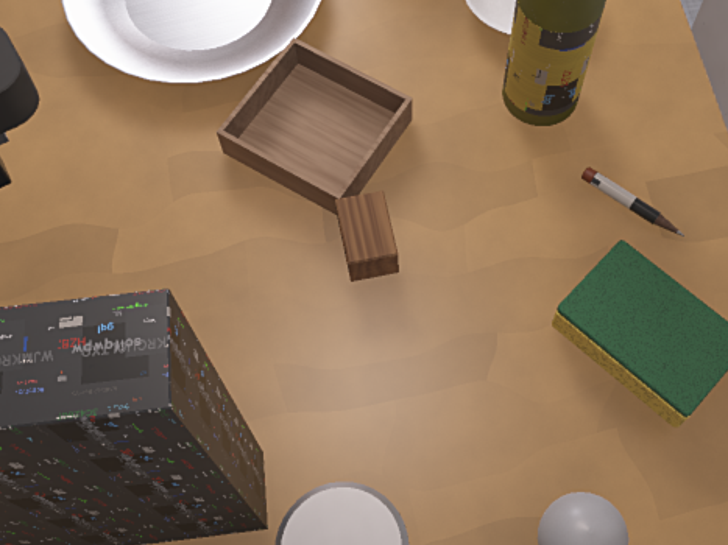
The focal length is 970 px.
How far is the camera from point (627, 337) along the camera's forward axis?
25.63 inches

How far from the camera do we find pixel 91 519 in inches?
21.72

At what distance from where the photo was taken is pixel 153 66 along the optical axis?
77.9 cm

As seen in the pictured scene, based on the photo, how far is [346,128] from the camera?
2.509ft

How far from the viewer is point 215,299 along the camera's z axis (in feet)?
2.338

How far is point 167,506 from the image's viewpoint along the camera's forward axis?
21.45 inches

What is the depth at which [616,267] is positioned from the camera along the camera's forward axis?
0.673 metres

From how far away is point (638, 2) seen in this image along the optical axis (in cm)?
80.8

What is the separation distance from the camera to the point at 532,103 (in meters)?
0.737
